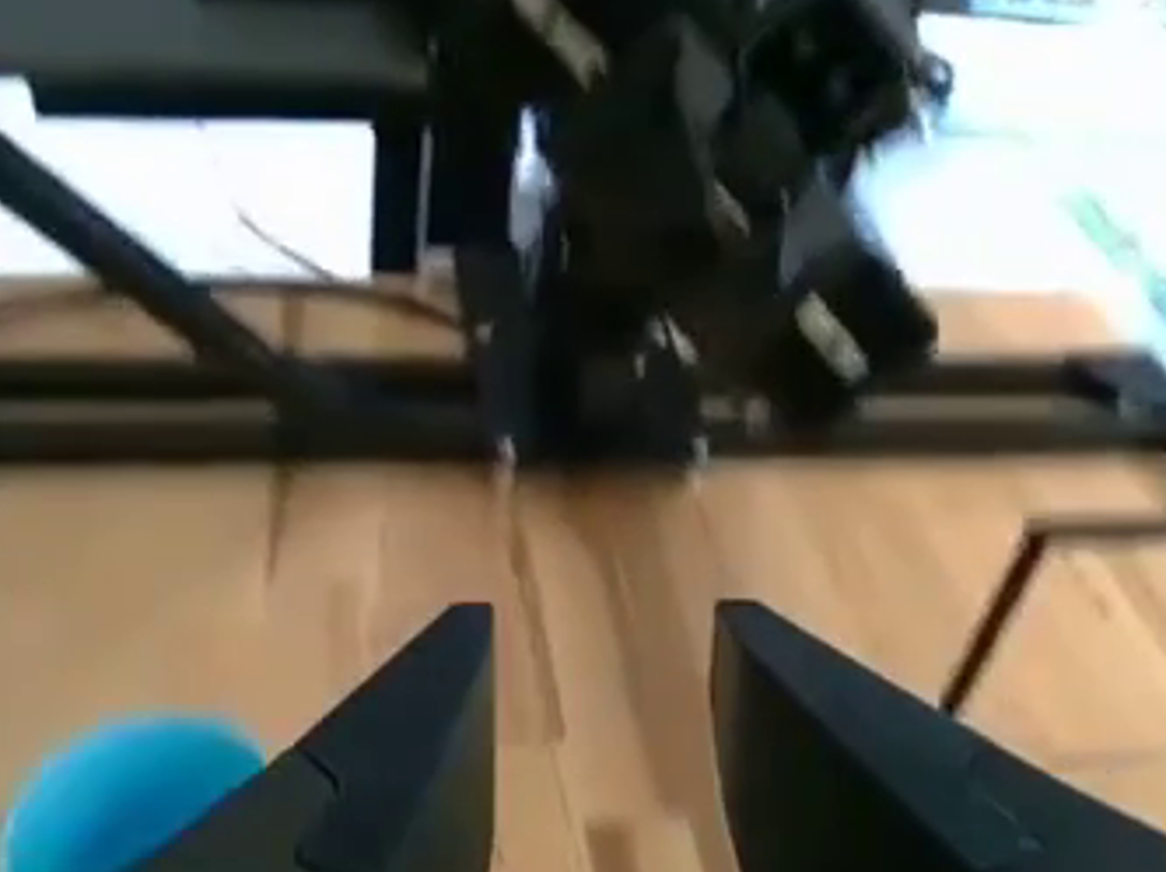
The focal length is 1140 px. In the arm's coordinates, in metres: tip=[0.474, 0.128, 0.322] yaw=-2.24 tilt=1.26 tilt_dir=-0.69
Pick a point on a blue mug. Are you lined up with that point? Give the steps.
Blue mug: pixel (145, 772)
Going straight down, the gripper lands: below the image
Error right in the image ≈ -0.115 m
Error up in the image ≈ 0.155 m
Image right, in the arm's axes = (cos(yaw), sin(yaw)) = (cos(-2.24), sin(-2.24)) = (-0.620, -0.784)
Image up, in the arm's axes = (-sin(yaw), cos(yaw)) = (0.784, -0.620)
Move = error right × image right + error up × image up = -0.115 × (-0.620, -0.784) + 0.155 × (0.784, -0.620) = (0.193, -0.006) m
Goal = tip + move = (0.474, 0.128) + (0.193, -0.006) = (0.667, 0.122) m
Length of the move = √(0.193² + (-0.006)²) = 0.193 m
Lined up (within 0.02 m)? 0.193 ≥ 0.02, so no
